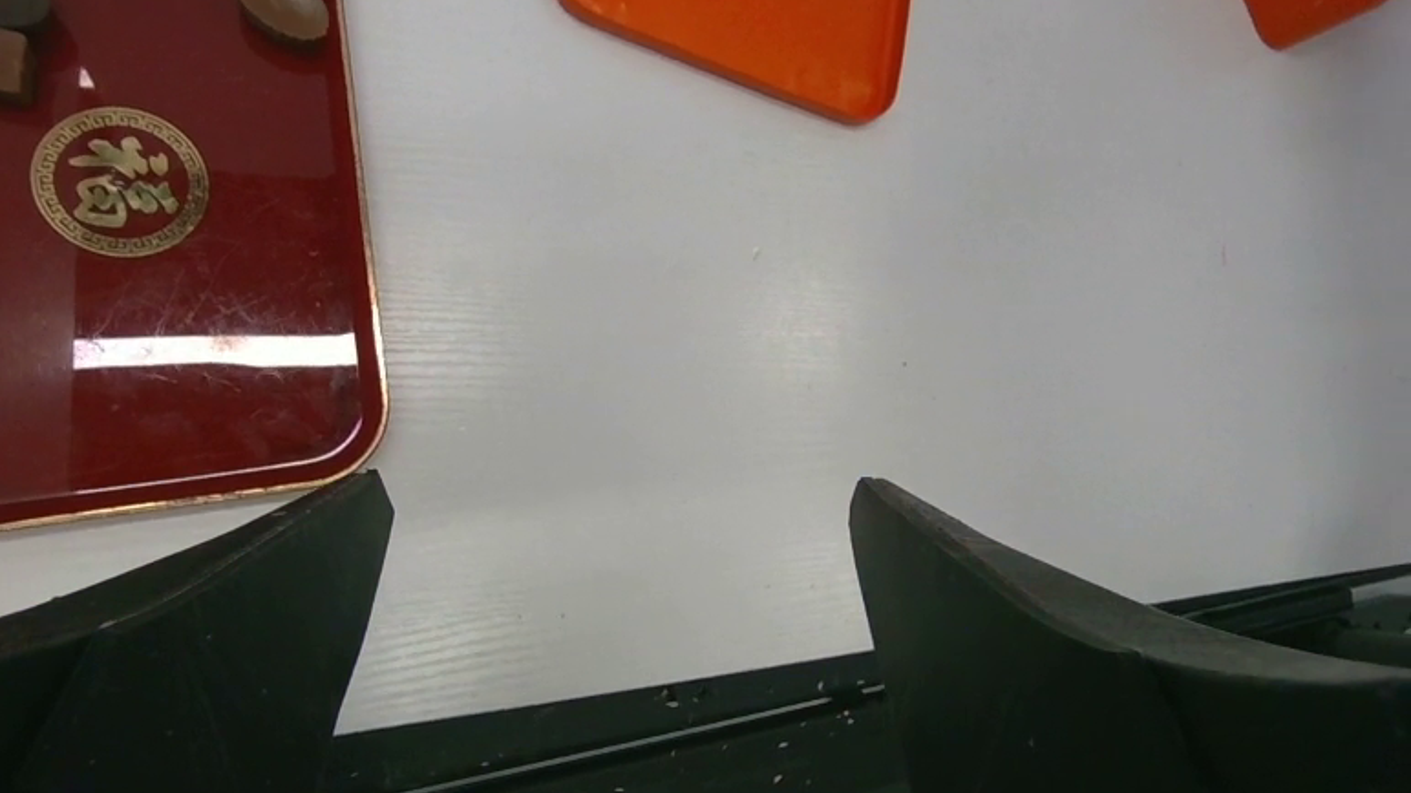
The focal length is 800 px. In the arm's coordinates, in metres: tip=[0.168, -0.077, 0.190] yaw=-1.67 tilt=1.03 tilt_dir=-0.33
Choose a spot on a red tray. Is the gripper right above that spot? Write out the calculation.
Red tray: at (121, 364)
Going straight down, the gripper lands at: (477, 482)
Offset right in the image: about -0.128 m
Offset up in the image: about 0.042 m
Image right, in the arm's axes = (cos(yaw), sin(yaw)) = (cos(-1.67), sin(-1.67)) = (-0.099, -0.995)
Image up, in the arm's axes = (-sin(yaw), cos(yaw)) = (0.995, -0.099)
Move = offset right * image right + offset up * image up = -0.128 * (-0.099, -0.995) + 0.042 * (0.995, -0.099) = (0.054, 0.123) m
Goal = tip + move = (0.168, -0.077) + (0.054, 0.123) = (0.222, 0.046) m
Length of the move = sqrt(0.054^2 + 0.123^2) = 0.134 m
Lined up (within 0.02 m)? 0.134 >= 0.02, so no
